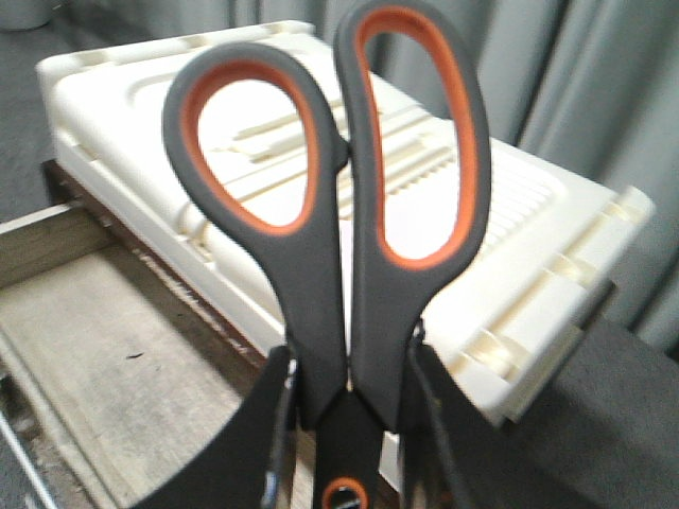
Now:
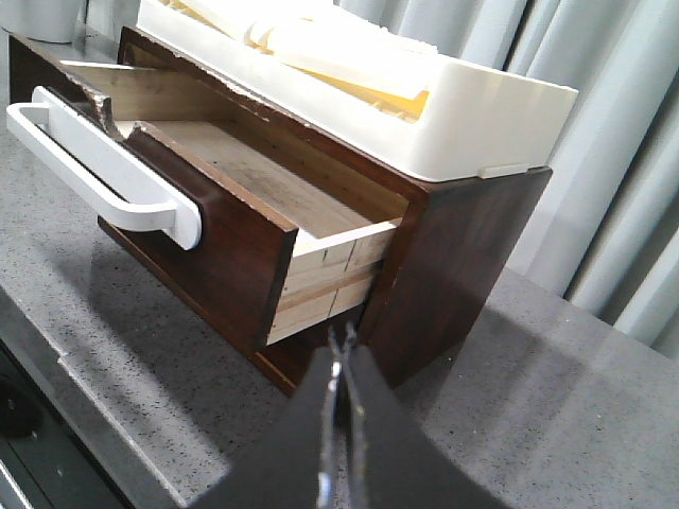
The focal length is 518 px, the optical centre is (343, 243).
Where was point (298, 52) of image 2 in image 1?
[244, 276]
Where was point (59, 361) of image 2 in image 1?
out of view
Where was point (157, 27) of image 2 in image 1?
[80, 171]
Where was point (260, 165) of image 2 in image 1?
hidden
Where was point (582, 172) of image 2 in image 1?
[660, 195]
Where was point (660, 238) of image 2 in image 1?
out of view
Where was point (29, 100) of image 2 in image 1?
out of view
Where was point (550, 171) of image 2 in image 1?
[614, 288]
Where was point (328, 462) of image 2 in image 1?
on the gripper
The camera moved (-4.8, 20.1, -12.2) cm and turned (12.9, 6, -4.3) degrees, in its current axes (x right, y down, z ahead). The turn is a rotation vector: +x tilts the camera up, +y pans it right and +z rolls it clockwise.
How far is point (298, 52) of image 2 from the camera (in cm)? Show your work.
In image 1: (244, 276)
Lens distortion: small
With the camera's turn undone = (244, 276) rotated by (-12.9, -6, 4.3) degrees = (174, 389)
Shift in y = 389 − 52 = 337 px
Pixels from centre = 389 − 243 = 146 px
Depth = (focal length × move down − pixels from centre × move ahead) / shift = (518 × 20.1 − 146 × (-12.2)) / 337 = (10411.8 − (-1781.2)) / 337 = 12193 / 337 = 36.2 cm
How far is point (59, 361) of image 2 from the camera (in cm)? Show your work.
In image 1: out of view, so can't triangulate
Depth by eye ≈ 39.2 cm
